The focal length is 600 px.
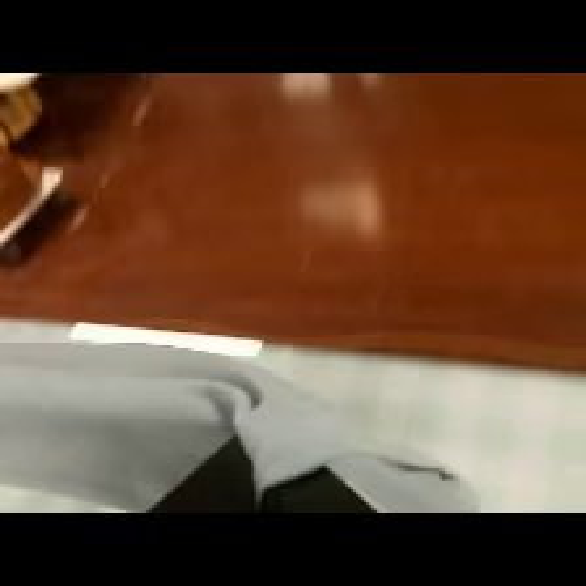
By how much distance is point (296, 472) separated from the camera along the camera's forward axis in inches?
5.99

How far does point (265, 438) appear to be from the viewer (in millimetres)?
179

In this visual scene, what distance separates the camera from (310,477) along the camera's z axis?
14.9cm

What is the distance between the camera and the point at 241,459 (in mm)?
163
